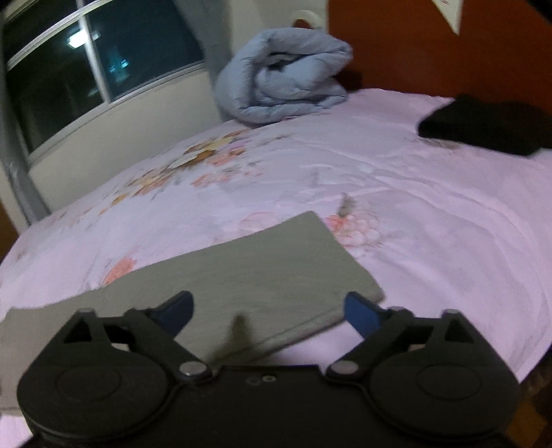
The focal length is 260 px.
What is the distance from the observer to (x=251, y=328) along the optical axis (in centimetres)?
18.2

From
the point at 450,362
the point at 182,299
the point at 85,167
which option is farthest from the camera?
the point at 85,167

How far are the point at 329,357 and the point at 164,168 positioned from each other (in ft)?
2.634

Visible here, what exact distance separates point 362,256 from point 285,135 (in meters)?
0.500

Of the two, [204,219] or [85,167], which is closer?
[204,219]

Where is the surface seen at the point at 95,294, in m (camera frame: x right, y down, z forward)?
(-0.237, 0.079, 0.280)

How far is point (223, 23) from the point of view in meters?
1.273

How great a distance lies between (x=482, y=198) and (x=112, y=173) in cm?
190.4

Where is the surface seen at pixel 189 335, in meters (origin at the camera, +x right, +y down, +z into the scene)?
(-0.068, 0.082, 0.193)

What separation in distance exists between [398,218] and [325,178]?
0.484 ft

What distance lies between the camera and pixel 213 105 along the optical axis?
1597mm

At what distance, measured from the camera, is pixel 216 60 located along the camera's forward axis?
4.508 feet

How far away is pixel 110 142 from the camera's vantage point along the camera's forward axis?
1.420 m

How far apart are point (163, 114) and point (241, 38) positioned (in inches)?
30.59

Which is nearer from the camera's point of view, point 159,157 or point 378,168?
point 378,168

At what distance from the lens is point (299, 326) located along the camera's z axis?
17.2cm

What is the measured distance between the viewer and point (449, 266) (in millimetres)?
180

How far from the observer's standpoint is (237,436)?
3.7 cm

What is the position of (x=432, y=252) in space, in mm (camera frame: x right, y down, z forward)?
(144, 15, 198)

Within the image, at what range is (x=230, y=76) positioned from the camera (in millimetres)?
722

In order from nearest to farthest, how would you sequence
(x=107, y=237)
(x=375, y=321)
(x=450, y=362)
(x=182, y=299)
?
(x=450, y=362), (x=375, y=321), (x=182, y=299), (x=107, y=237)

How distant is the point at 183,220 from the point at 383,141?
39.0cm

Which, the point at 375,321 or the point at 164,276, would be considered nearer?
the point at 375,321
